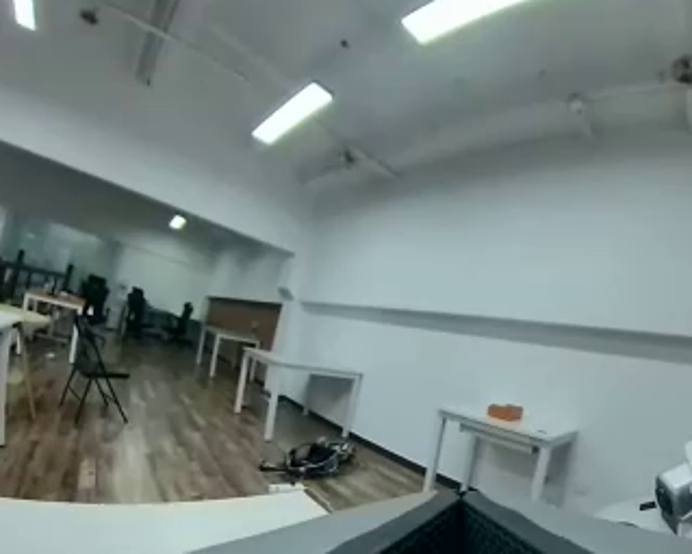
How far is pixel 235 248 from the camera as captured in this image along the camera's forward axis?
22.393ft

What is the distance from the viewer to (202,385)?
4.429 m

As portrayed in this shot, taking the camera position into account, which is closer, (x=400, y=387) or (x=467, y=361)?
(x=467, y=361)

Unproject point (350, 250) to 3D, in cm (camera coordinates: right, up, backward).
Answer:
(4.6, 31.2, -404.2)

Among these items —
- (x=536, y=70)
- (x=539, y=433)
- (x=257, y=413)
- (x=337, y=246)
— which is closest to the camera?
(x=539, y=433)

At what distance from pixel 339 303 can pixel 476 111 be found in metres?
2.455

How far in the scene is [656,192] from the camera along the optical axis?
1.540 metres

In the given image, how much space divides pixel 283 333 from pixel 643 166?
4.454 m

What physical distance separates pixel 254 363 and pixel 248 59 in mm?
4231

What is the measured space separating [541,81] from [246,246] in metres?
5.633

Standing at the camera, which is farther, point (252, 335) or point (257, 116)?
point (252, 335)

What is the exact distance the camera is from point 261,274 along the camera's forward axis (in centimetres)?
578.6

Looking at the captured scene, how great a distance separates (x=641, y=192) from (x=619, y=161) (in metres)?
0.316

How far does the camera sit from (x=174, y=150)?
12.997 ft

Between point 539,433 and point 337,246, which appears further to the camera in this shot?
point 337,246

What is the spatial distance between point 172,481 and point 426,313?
2308 mm

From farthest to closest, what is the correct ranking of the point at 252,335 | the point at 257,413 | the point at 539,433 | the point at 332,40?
the point at 252,335, the point at 257,413, the point at 332,40, the point at 539,433

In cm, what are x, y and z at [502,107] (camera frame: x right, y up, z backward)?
(112.7, 138.6, -230.4)

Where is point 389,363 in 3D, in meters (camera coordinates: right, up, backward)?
(0.397, -0.838, -3.122)

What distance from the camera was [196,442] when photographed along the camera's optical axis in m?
2.457

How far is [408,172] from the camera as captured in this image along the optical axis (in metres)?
3.626

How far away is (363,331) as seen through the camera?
3565 mm

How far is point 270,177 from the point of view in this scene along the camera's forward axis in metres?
4.629
